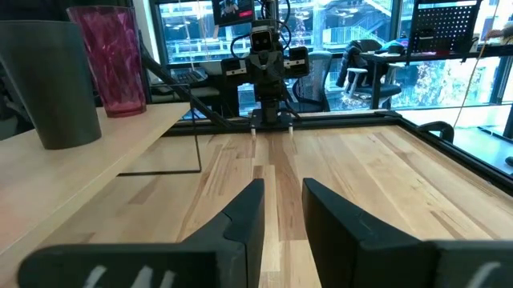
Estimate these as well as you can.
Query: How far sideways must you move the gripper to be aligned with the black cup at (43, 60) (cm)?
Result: Should be 22.2 cm to the left.
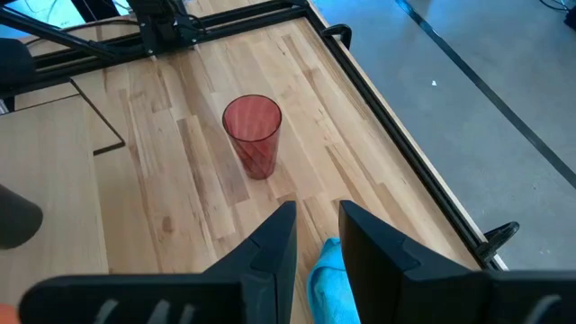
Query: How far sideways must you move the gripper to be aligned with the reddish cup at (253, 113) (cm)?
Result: Should be 7.7 cm to the left.
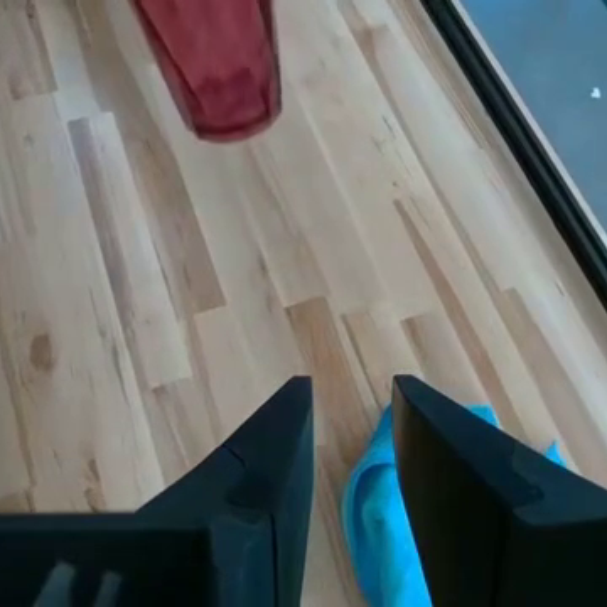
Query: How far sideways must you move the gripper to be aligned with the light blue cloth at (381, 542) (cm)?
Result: Should be 4.0 cm to the right.
